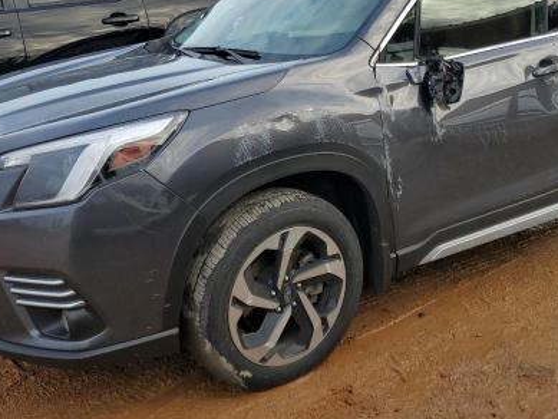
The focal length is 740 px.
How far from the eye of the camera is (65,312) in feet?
8.58

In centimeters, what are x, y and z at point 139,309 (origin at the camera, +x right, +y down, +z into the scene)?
(-48, 34, 266)

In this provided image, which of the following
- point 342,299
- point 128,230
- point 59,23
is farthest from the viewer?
point 59,23

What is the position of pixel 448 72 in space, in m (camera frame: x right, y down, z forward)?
(0.72, -0.59, 3.10)

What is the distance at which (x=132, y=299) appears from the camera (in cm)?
264

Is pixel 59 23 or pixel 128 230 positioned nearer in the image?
pixel 128 230

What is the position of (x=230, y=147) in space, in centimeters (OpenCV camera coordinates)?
(-17, -23, 269)

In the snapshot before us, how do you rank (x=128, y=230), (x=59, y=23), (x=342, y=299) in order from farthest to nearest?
(x=59, y=23), (x=342, y=299), (x=128, y=230)

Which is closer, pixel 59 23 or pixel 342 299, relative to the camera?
pixel 342 299

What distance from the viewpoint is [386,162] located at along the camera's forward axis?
9.94ft

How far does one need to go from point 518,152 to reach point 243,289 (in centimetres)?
153

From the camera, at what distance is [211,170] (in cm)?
265

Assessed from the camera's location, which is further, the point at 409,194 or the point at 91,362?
the point at 409,194

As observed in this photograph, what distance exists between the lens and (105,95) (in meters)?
2.90

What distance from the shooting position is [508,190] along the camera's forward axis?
349 centimetres

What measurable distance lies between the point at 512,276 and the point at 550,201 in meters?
0.47

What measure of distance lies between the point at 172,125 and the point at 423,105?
1105mm

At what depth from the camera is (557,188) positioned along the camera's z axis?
370 centimetres

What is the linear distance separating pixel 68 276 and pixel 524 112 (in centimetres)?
217

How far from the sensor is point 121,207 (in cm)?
254

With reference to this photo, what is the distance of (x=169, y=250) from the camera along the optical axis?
2630 mm

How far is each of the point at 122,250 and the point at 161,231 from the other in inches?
5.5

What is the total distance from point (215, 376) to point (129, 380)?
0.48 metres
